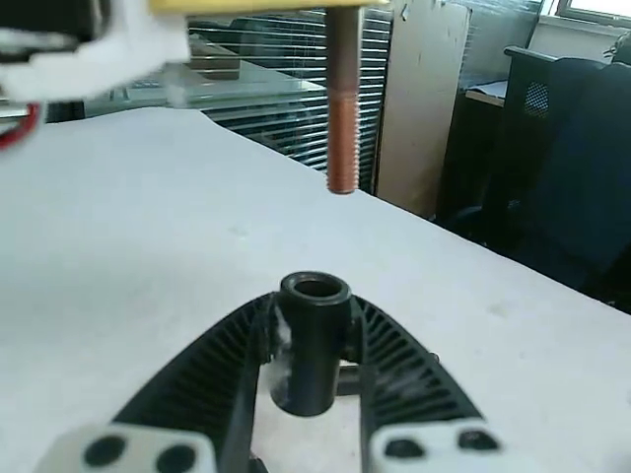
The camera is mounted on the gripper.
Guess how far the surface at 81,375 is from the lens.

Looks like 25.7 cm.

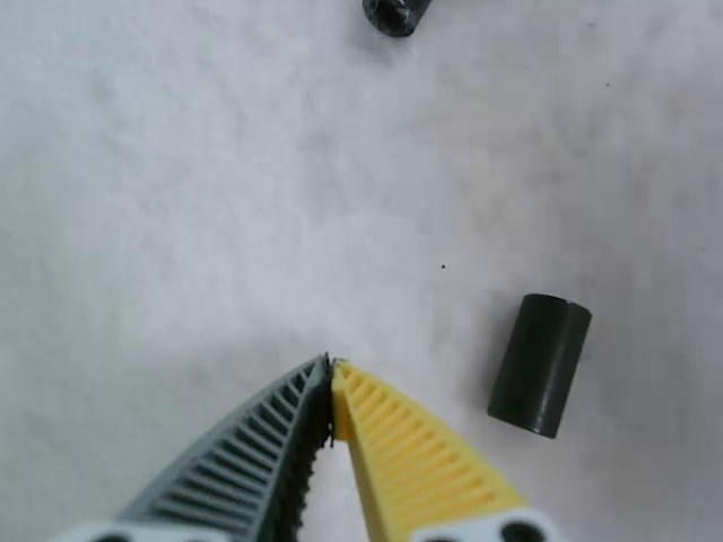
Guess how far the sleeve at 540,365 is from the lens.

Looks like 12.8 cm.

